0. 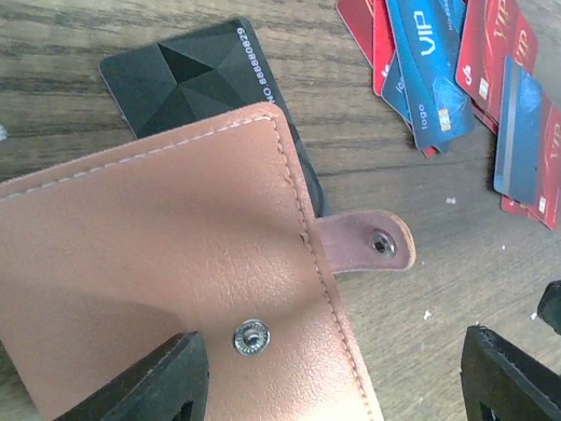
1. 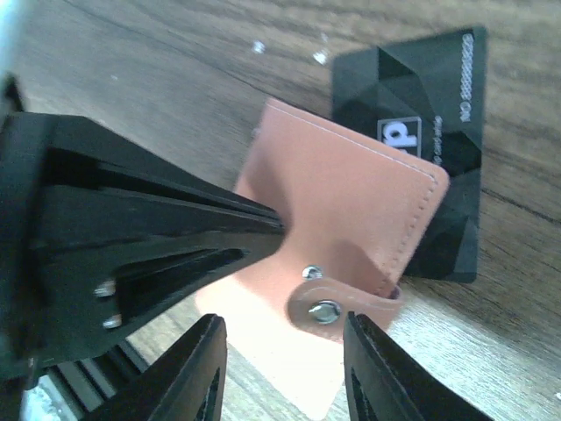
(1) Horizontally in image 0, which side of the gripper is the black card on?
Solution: left
